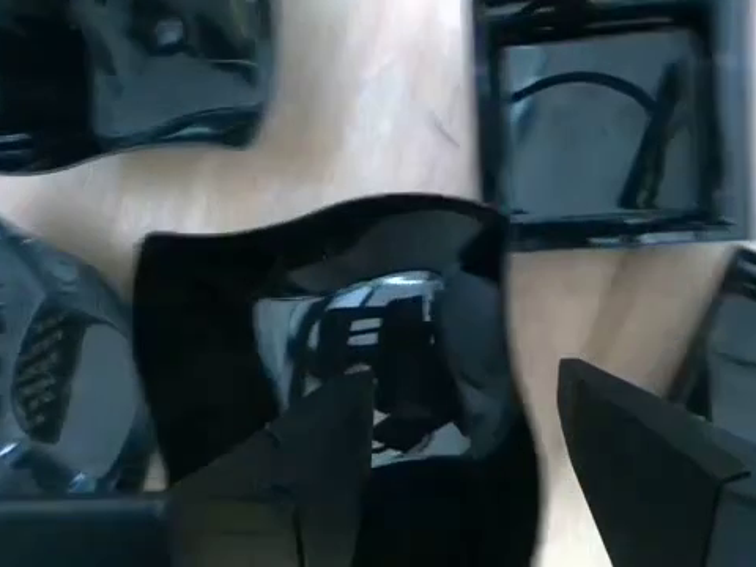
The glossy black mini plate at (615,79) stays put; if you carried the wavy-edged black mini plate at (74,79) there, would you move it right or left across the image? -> right
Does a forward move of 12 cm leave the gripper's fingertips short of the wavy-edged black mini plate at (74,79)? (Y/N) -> N
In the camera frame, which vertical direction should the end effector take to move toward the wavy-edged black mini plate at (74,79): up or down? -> up
